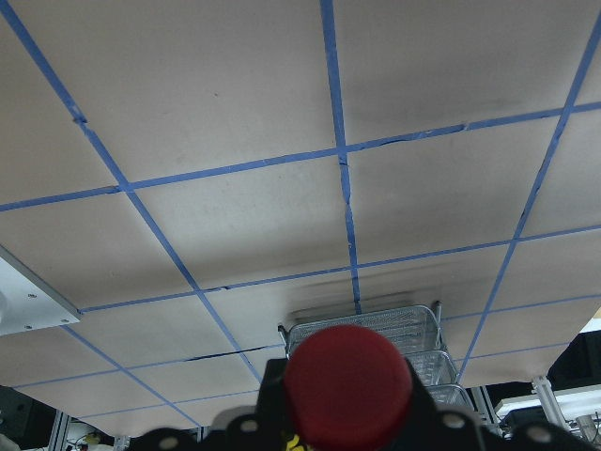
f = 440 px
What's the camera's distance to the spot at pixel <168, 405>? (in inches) Somewhere near 41.9in.
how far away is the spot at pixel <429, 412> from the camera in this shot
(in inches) Its depth is about 4.6in.
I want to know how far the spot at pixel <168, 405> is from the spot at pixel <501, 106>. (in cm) Roughly 99.1cm in a straight line.
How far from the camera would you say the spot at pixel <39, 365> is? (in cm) That's 81.5cm.
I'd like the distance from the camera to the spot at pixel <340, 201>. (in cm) Estimated at 53.6cm.
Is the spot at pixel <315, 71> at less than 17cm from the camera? No.
